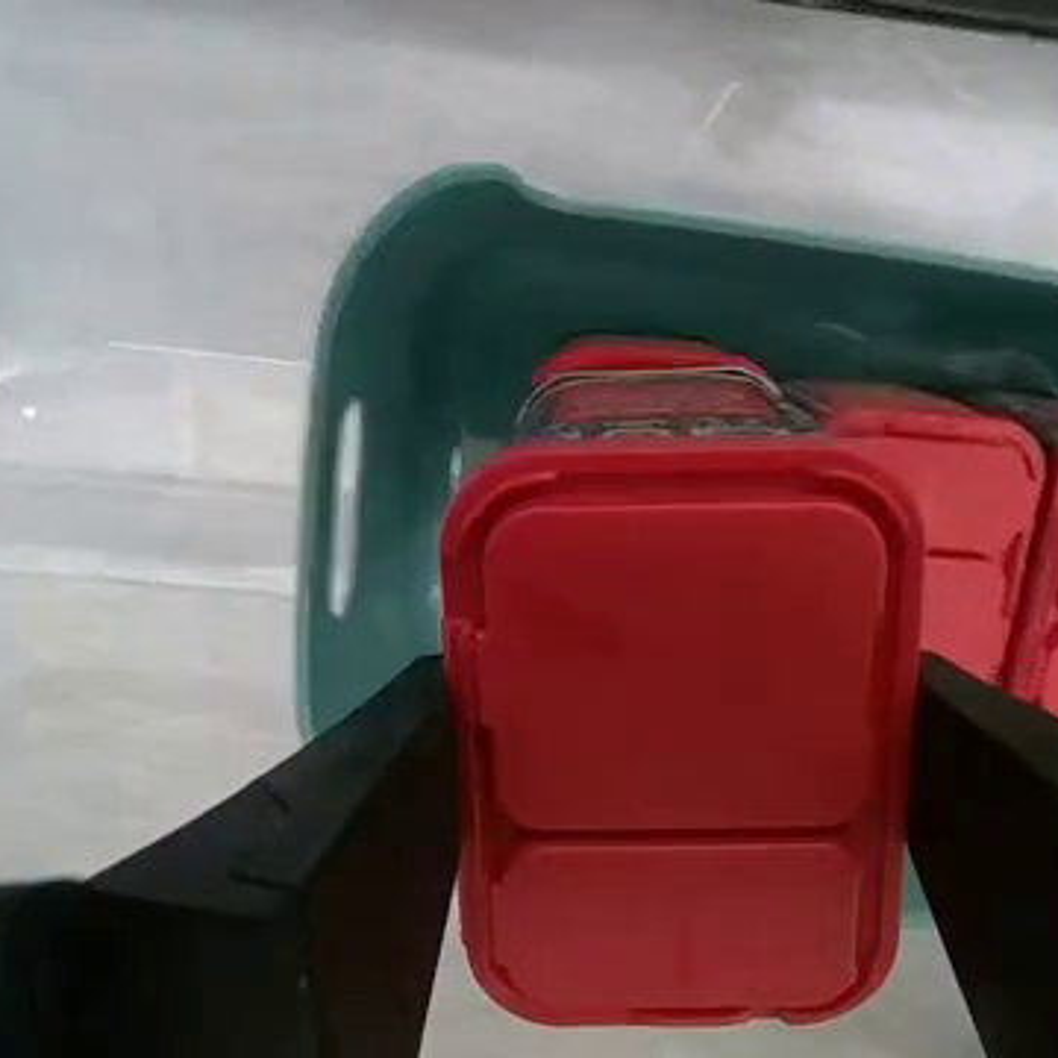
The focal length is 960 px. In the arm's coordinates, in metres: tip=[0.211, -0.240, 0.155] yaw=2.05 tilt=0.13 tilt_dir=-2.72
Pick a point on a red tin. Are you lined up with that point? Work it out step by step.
Red tin: pixel (686, 747)
Where the gripper would land: (685, 694)
Error right in the image ~ -0.001 m
Error up in the image ~ -0.002 m
Image right, in the arm's axes = (cos(yaw), sin(yaw)) = (cos(2.05), sin(2.05)) = (-0.461, 0.887)
Image up, in the arm's axes = (-sin(yaw), cos(yaw)) = (-0.887, -0.461)
Move = error right * image right + error up * image up = -0.001 * (-0.461, 0.887) + (-0.002) * (-0.887, -0.461) = (0.002, 0.000) m
Goal = tip + move = (0.211, -0.240) + (0.002, 0.000) = (0.213, -0.240) m
Distance to move = sqrt(0.002**2 + 0.000**2) = 0.002 m
Lined up (within 0.02 m)? 0.002 < 0.02, so yes
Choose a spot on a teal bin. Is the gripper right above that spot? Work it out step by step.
Teal bin: pixel (398, 383)
Where the gripper would land: (685, 694)
Error right in the image ~ -0.055 m
Error up in the image ~ 0.024 m
Image right, in the arm's axes = (cos(yaw), sin(yaw)) = (cos(2.05), sin(2.05)) = (-0.461, 0.887)
Image up, in the arm's axes = (-sin(yaw), cos(yaw)) = (-0.887, -0.461)
Move = error right * image right + error up * image up = -0.055 * (-0.461, 0.887) + 0.024 * (-0.887, -0.461) = (0.004, -0.060) m
Goal = tip + move = (0.211, -0.240) + (0.004, -0.060) = (0.215, -0.300) m
Distance to move = sqrt(0.004**2 + (-0.060)**2) = 0.060 m
Lined up (within 0.02 m)? 0.060 >= 0.02, so no
